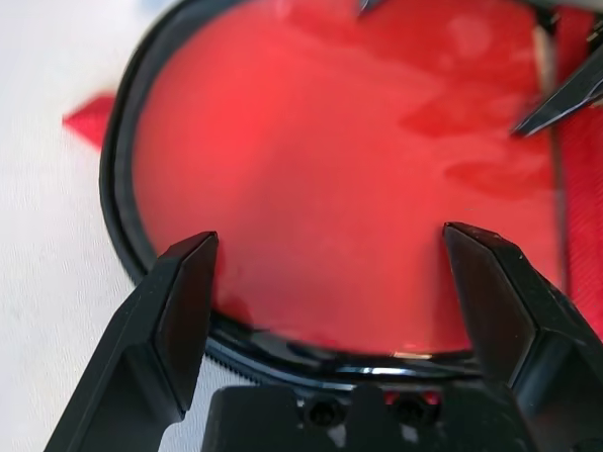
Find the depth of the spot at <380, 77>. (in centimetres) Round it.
Approx. 15 cm

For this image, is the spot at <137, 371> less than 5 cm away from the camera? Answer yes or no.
No

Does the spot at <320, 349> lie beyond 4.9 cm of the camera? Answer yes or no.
Yes

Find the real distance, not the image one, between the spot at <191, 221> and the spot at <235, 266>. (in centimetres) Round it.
Approx. 2 cm

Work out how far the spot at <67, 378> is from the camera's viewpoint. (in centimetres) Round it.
Approx. 13 cm

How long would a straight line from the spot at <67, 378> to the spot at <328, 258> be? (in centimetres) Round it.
Approx. 9 cm

